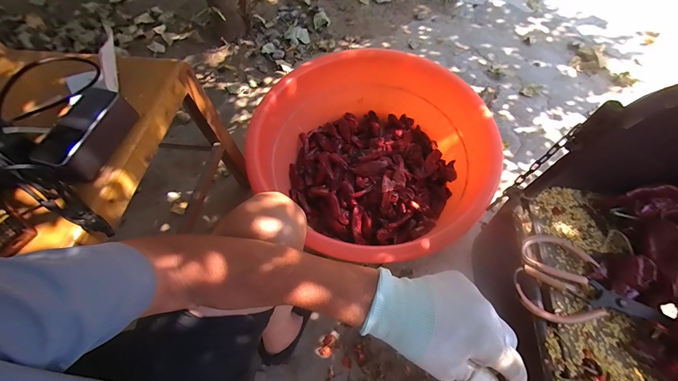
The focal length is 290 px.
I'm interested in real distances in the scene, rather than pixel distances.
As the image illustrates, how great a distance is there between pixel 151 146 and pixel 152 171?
0.50 meters

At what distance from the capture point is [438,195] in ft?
2.52

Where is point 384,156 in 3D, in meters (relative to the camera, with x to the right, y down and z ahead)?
(0.126, -0.096, 0.803)

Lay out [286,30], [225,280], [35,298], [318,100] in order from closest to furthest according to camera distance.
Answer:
1. [35,298]
2. [225,280]
3. [318,100]
4. [286,30]

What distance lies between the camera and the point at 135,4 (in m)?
1.31

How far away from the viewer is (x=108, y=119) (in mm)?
407

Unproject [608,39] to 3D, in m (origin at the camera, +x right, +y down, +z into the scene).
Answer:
(1.124, -0.630, 1.204)

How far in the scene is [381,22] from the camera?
1273 mm

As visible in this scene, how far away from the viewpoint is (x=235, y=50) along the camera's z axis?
112.8cm

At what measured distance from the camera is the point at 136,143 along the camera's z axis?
44.7 centimetres

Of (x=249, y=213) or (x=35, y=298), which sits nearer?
(x=35, y=298)

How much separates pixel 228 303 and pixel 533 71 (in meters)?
1.35

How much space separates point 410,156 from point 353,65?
1.013 ft

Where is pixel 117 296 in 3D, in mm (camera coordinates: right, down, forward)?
(-174, 83, 227)

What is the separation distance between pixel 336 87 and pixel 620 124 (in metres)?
0.69

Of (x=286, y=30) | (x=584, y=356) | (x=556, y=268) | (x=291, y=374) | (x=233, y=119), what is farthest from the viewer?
(x=286, y=30)

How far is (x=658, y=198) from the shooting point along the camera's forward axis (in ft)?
1.27

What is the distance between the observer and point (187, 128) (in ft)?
3.21

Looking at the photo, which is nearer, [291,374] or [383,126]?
[291,374]

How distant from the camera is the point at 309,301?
10.32 inches

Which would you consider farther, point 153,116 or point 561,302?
point 153,116

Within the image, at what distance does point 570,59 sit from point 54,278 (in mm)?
1595

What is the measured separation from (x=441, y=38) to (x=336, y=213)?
92.9cm
